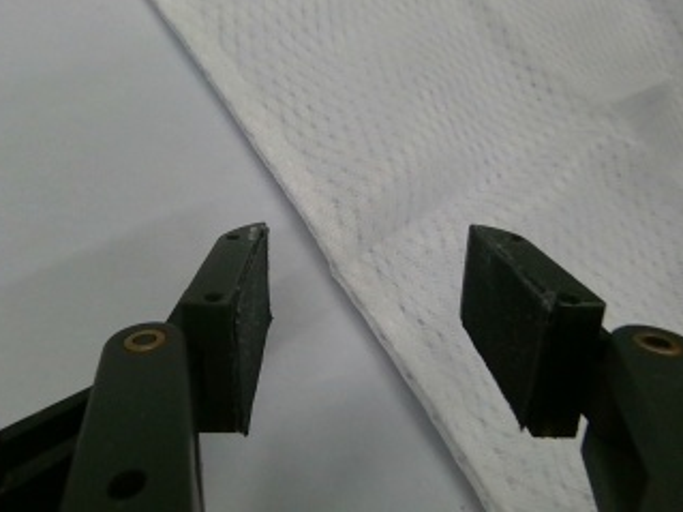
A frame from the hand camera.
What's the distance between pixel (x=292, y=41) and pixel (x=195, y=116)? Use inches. 2.1
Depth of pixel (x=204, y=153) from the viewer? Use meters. 0.143
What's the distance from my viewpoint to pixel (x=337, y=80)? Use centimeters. 17.4
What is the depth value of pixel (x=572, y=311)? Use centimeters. 7.3
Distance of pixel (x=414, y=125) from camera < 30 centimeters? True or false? true
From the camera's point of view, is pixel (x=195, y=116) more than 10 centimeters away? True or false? true
